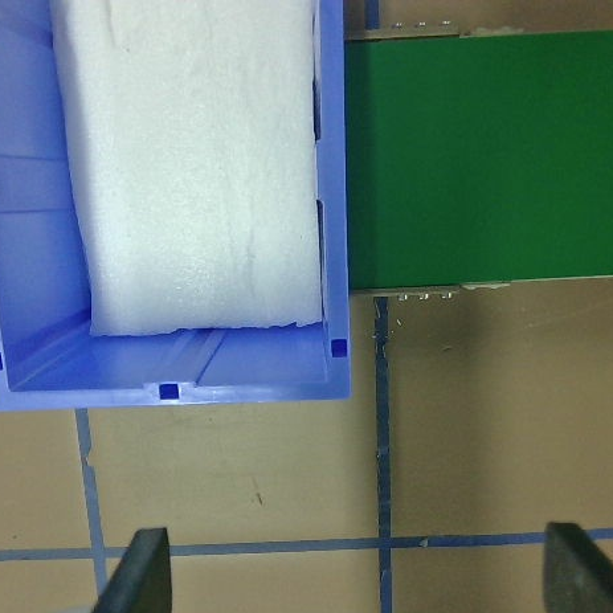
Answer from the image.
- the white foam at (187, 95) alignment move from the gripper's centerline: left 9.2 cm and up 17.7 cm
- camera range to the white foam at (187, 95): 40.8 cm
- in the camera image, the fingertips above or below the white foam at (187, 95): below
